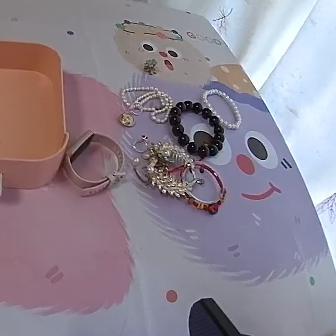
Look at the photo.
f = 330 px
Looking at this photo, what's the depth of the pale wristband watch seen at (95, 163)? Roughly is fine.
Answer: In this image, the depth of the pale wristband watch seen at (95, 163) is roughly 35 cm.
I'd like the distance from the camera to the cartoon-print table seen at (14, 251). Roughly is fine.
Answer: The distance from the camera to the cartoon-print table seen at (14, 251) comes out to 26 cm.
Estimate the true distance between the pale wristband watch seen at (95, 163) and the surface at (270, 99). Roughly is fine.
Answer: The distance from the pale wristband watch seen at (95, 163) to the surface at (270, 99) is 38 cm.
